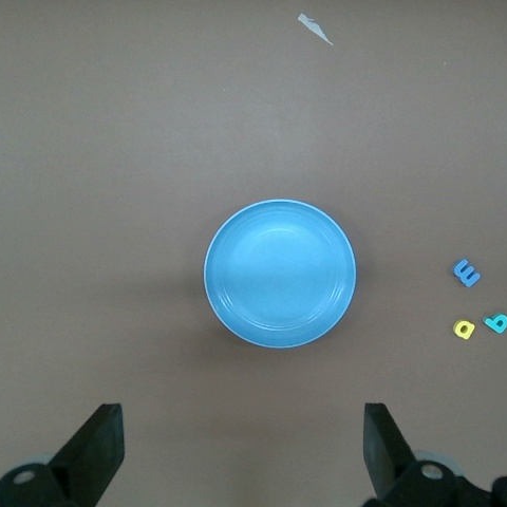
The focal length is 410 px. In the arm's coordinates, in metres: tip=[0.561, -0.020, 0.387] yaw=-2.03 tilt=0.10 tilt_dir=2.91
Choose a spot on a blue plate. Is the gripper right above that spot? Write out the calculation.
Blue plate: pixel (280, 268)
Going straight down, the gripper lands at: (256, 251)
Gap right in the image ≈ 0.031 m
Gap up in the image ≈ -0.025 m
Image right, in the arm's axes = (cos(yaw), sin(yaw)) = (cos(-2.03), sin(-2.03)) = (-0.443, -0.896)
Image up, in the arm's axes = (-sin(yaw), cos(yaw)) = (0.896, -0.443)
Move = gap right * image right + gap up * image up = 0.031 * (-0.443, -0.896) + (-0.025) * (0.896, -0.443) = (-0.036, -0.017) m
Goal = tip + move = (0.561, -0.020) + (-0.036, -0.017) = (0.525, -0.037) m
Length of the move = sqrt((-0.036)^2 + (-0.017)^2) = 0.040 m
Lined up (within 0.02 m)? 0.040 >= 0.02, so no
